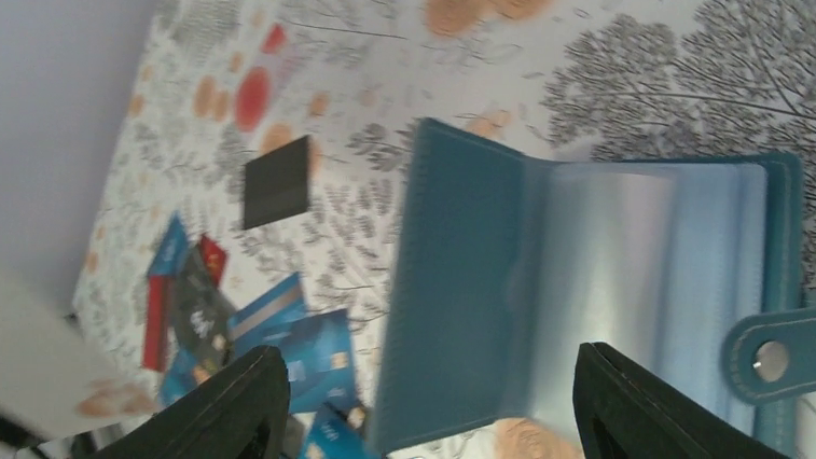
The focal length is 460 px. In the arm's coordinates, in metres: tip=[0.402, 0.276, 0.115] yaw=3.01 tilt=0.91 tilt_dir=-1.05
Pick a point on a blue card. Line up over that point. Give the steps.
Blue card: pixel (312, 339)
Going straight down, the gripper lands at: (607, 343)
Offset right in the picture ≈ -0.175 m
Offset up in the picture ≈ -0.003 m
Picture right, in the arm's axes = (cos(yaw), sin(yaw)) = (cos(3.01), sin(3.01)) = (-0.991, 0.131)
Picture up, in the arm's axes = (-sin(yaw), cos(yaw)) = (-0.131, -0.991)
Move = offset right * picture right + offset up * picture up = -0.175 * (-0.991, 0.131) + (-0.003) * (-0.131, -0.991) = (0.174, -0.020) m
Target = tip + move = (0.402, 0.276) + (0.174, -0.020) = (0.576, 0.256) m
Length of the move = sqrt(0.174^2 + (-0.020)^2) = 0.175 m
Lined up before the move (within 0.02 m)? 0.175 >= 0.02, so no
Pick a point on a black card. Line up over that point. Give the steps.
Black card: pixel (277, 192)
Going straight down, the gripper lands at: (607, 343)
Offset right in the picture ≈ -0.220 m
Offset up in the picture ≈ 0.096 m
Picture right, in the arm's axes = (cos(yaw), sin(yaw)) = (cos(3.01), sin(3.01)) = (-0.991, 0.131)
Picture up, in the arm's axes = (-sin(yaw), cos(yaw)) = (-0.131, -0.991)
Move = offset right * picture right + offset up * picture up = -0.220 * (-0.991, 0.131) + 0.096 * (-0.131, -0.991) = (0.205, -0.124) m
Target = tip + move = (0.402, 0.276) + (0.205, -0.124) = (0.607, 0.152) m
Length of the move = sqrt(0.205^2 + (-0.124)^2) = 0.240 m
Lined up before the move (within 0.02 m)? 0.240 >= 0.02, so no
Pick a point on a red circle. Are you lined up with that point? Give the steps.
Red circle: pixel (251, 102)
Going straight down, the gripper lands at: (607, 343)
Offset right in the picture ≈ -0.262 m
Offset up in the picture ≈ 0.176 m
Picture right, in the arm's axes = (cos(yaw), sin(yaw)) = (cos(3.01), sin(3.01)) = (-0.991, 0.131)
Picture up, in the arm's axes = (-sin(yaw), cos(yaw)) = (-0.131, -0.991)
Move = offset right * picture right + offset up * picture up = -0.262 * (-0.991, 0.131) + 0.176 * (-0.131, -0.991) = (0.237, -0.209) m
Target = tip + move = (0.402, 0.276) + (0.237, -0.209) = (0.639, 0.067) m
Length of the move = sqrt(0.237^2 + (-0.209)^2) = 0.316 m
Lined up (within 0.02 m)? 0.316 >= 0.02, so no
